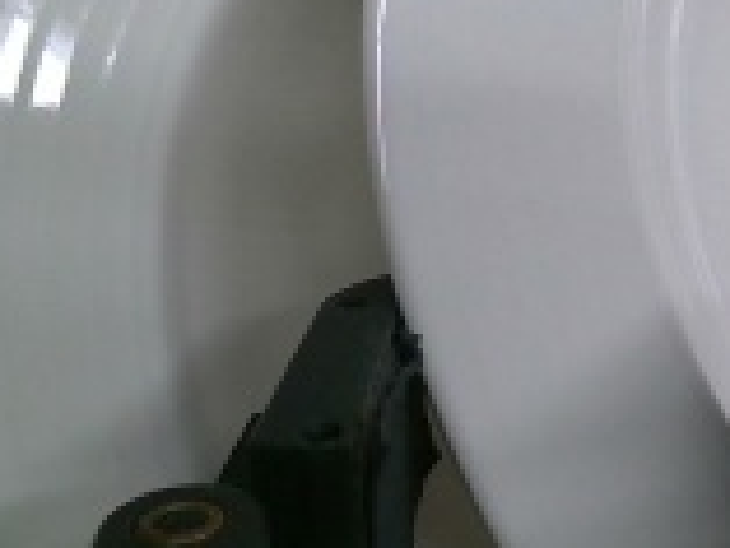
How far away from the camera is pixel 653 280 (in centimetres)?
9.5

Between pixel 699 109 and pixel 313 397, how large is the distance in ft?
0.225

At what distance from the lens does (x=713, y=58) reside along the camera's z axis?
126mm

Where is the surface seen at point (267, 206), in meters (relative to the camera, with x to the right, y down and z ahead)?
(-0.009, -0.007, 0.106)

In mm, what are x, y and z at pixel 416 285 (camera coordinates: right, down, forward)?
(5, 1, 89)

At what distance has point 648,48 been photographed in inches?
4.44

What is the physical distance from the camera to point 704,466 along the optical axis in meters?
0.088

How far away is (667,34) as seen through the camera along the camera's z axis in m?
0.119

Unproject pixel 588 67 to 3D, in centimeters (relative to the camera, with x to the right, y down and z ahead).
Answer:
(2.3, -2.1, 10.1)

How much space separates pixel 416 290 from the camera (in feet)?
0.292

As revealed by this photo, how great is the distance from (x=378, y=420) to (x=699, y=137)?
2.51 inches

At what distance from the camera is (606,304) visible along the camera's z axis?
93mm

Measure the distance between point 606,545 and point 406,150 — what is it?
0.039m

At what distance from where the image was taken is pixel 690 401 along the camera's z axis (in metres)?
0.090

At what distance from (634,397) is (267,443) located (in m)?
0.035

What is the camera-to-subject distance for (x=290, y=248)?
107 mm
